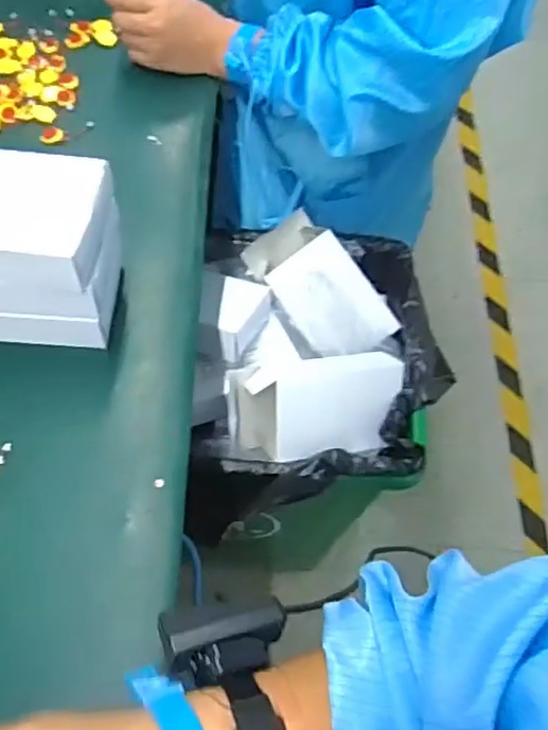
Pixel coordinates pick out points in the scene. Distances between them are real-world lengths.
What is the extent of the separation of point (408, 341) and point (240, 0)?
0.42 m

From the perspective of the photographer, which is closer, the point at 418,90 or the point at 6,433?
the point at 6,433

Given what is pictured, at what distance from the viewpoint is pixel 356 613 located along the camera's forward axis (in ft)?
1.23

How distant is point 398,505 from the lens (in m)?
1.17

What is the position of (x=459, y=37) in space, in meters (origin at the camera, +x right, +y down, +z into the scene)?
(0.152, -0.277, 0.604)

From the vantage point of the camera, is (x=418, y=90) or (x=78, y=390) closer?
(x=78, y=390)

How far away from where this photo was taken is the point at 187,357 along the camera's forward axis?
52.5 cm

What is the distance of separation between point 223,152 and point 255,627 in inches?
26.69

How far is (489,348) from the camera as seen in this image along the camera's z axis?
1448 millimetres

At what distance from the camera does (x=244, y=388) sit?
2.158ft

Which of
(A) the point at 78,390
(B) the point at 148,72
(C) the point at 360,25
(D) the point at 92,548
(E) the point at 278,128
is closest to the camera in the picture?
(D) the point at 92,548

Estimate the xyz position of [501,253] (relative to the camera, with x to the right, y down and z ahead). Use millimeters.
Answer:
(496, -246, 1588)

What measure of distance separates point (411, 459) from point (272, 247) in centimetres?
28.2

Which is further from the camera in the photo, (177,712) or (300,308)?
(300,308)

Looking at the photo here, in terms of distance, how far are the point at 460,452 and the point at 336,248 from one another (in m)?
0.76

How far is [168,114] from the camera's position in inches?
26.06

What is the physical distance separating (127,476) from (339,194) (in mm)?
548

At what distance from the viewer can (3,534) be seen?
44.0 centimetres

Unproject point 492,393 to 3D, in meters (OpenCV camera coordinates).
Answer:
(0.425, 0.061, 1.403)

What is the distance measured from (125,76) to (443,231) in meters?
0.97

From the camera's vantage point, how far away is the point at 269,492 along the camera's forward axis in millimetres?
627

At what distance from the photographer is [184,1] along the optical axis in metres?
0.66

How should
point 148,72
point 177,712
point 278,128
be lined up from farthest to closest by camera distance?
point 278,128 > point 148,72 > point 177,712
